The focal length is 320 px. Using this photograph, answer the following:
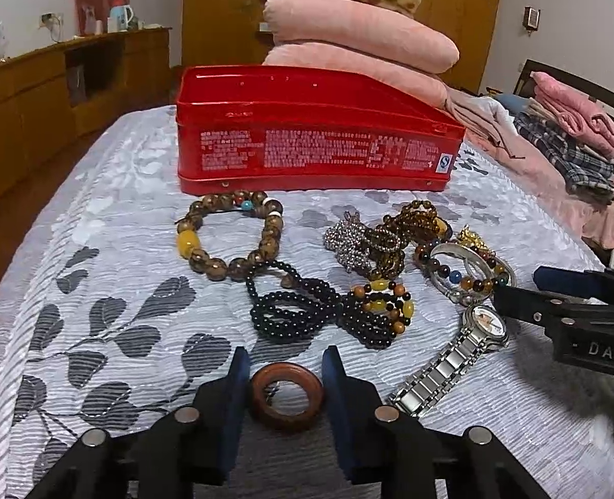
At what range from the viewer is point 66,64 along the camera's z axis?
115.1 centimetres

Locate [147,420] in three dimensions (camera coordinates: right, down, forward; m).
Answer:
(-0.059, 0.062, 0.093)

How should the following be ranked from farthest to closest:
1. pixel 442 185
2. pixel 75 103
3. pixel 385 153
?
pixel 75 103 > pixel 442 185 > pixel 385 153

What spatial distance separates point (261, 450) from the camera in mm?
93

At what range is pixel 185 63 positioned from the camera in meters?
3.25

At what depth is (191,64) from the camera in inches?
128.08

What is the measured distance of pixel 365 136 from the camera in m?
0.22

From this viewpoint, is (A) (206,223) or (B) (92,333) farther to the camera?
(A) (206,223)

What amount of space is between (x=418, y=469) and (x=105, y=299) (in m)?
0.15

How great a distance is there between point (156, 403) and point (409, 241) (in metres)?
0.18

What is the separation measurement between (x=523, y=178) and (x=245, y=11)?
3.50 meters

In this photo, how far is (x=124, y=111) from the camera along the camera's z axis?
178.5 centimetres

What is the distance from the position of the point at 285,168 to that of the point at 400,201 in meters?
0.10

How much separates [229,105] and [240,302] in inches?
4.85

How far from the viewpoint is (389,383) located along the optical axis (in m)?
0.12

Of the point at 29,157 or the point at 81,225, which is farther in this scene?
the point at 29,157

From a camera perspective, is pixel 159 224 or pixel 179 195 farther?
pixel 179 195

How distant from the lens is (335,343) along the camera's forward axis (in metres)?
0.14

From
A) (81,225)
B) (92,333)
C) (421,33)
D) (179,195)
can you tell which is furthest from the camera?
(421,33)

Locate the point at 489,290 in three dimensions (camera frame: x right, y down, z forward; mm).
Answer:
(113, 23, 170)

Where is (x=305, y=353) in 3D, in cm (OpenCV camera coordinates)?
(0.0, 4.4, 12.9)

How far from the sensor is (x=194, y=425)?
0.07m

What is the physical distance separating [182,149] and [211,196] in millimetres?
40
